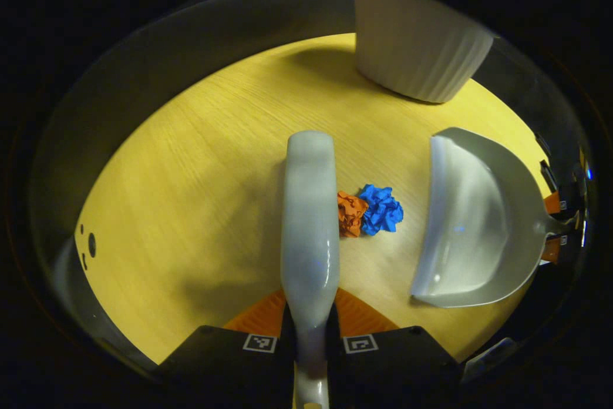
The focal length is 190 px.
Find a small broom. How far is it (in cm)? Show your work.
Pixel: (310, 225)
Endpoints: (280, 271), (339, 271)
Size in pixels = 339 - 280 = 59 px
Real size: about 3.5 cm
Distance from the camera = focal length * real size / size in pixels = 190 * 3.5 / 59 = 11.3 cm
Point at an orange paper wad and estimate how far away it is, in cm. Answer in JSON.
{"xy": [350, 212], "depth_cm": 13.7}
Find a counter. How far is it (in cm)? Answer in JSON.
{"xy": [196, 183], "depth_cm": 17.2}
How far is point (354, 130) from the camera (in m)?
0.181
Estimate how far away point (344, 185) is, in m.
0.168
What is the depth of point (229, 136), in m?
0.182
